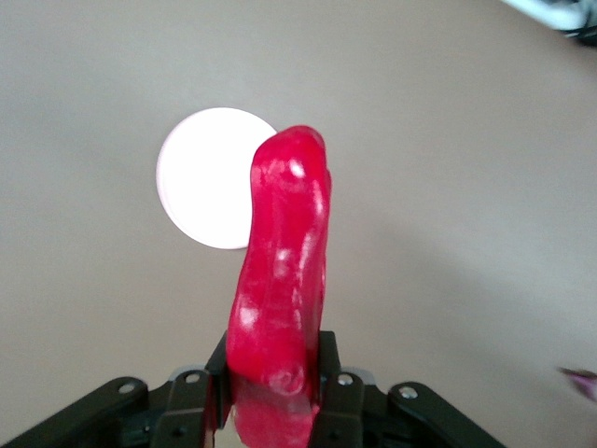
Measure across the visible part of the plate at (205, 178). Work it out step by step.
Real size ≈ 19.5 cm
Opposite edges: (193, 238), (226, 107)
Apparent size = sqrt((226 - 193)^2 + (238 - 107)^2) = 135 px
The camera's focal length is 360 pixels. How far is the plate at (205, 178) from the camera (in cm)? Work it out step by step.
Depth = focal length * real size / apparent size = 360 * 19.5 / 135 = 52.0 cm
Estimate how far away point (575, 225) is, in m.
0.498
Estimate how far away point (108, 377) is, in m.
0.602
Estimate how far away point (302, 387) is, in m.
0.121
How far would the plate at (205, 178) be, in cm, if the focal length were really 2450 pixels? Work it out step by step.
Depth = focal length * real size / apparent size = 2450 * 19.5 / 135 = 353.9 cm
